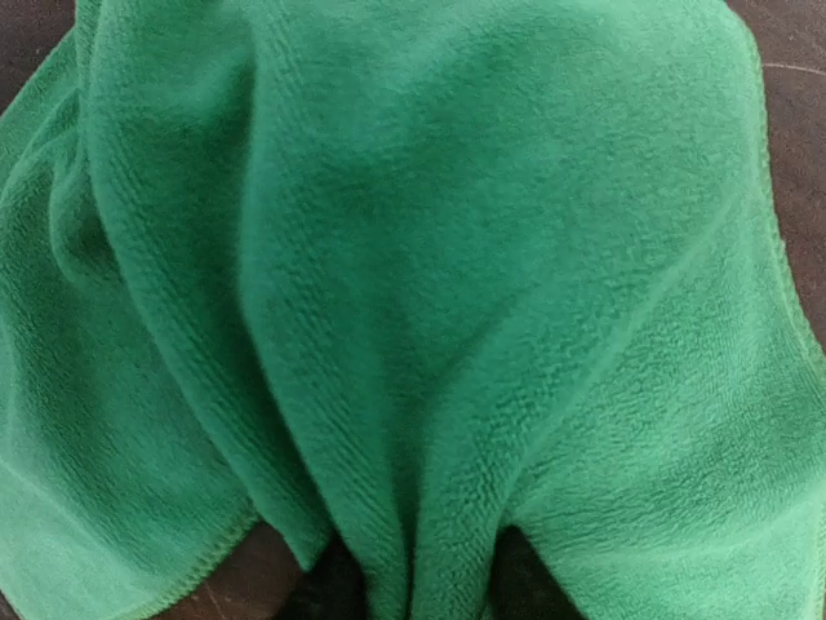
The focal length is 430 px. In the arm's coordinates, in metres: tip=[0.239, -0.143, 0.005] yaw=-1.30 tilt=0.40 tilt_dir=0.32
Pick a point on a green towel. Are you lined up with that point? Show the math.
Green towel: pixel (411, 277)
Spot straight below the gripper: (428, 547)
Error right in the image ~ -0.003 m
Error up in the image ~ 0.061 m
Image right, in the arm's axes = (cos(yaw), sin(yaw)) = (cos(-1.30), sin(-1.30)) = (0.267, -0.964)
Image up, in the arm's axes = (-sin(yaw), cos(yaw)) = (0.964, 0.267)
Move = error right * image right + error up * image up = -0.003 * (0.267, -0.964) + 0.061 * (0.964, 0.267) = (0.058, 0.019) m
New position = tip + move = (0.239, -0.143) + (0.058, 0.019) = (0.297, -0.124) m
Distance to move = sqrt(0.058**2 + 0.019**2) = 0.061 m
Lined up (within 0.02 m)? 0.061 >= 0.02, so no
